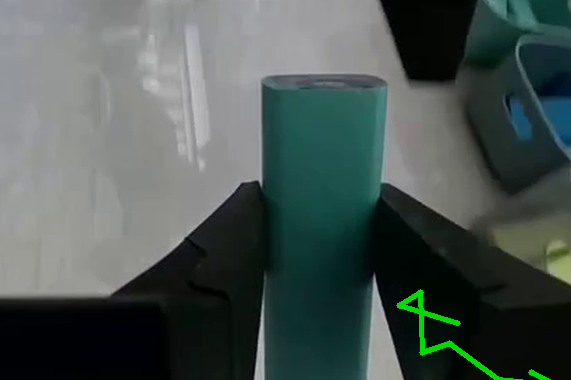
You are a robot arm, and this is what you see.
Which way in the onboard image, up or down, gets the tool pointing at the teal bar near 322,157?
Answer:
up
